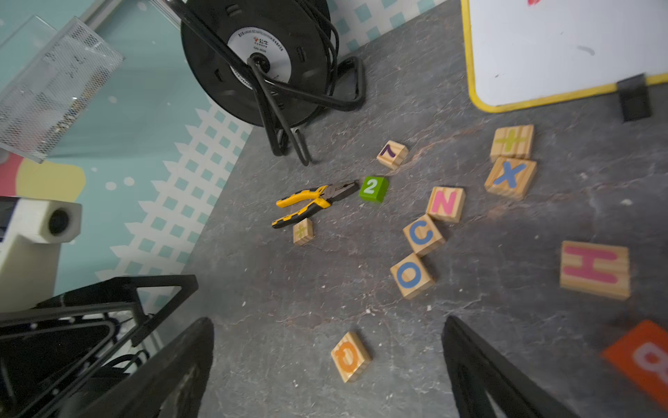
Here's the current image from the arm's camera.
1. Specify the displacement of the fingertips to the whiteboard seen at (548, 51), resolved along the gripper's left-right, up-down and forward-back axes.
Right 18.4 centimetres, up 10.6 centimetres, forward 16.8 centimetres
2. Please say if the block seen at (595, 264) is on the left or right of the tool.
Right
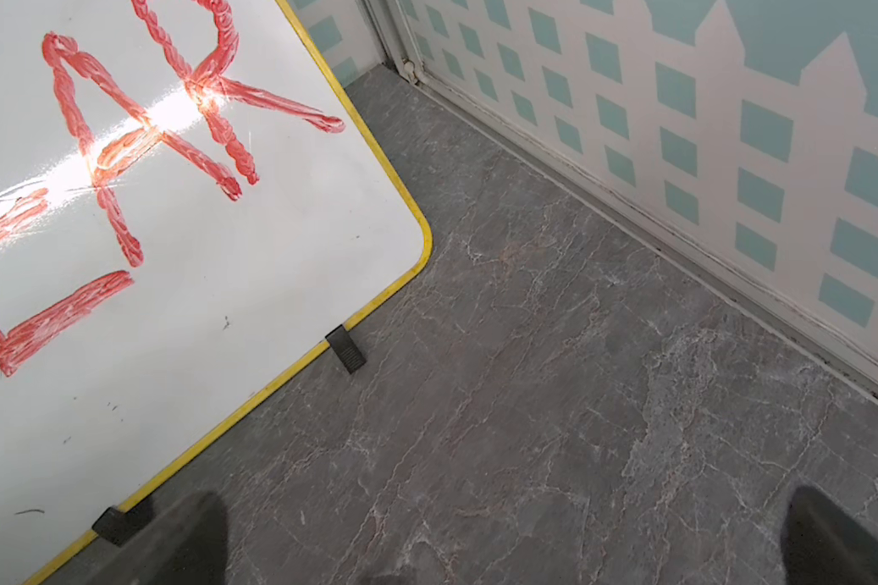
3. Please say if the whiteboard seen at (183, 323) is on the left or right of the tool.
Left
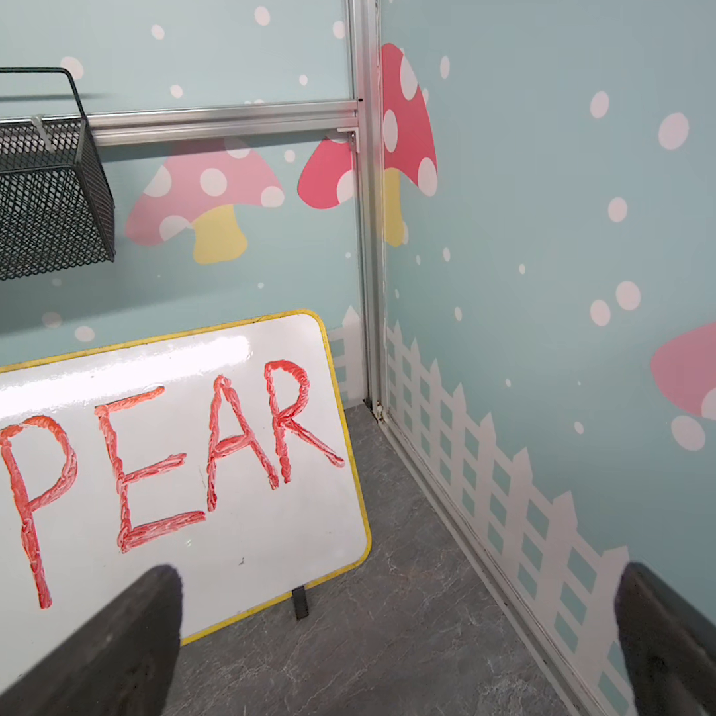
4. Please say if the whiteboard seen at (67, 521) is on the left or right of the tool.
Left
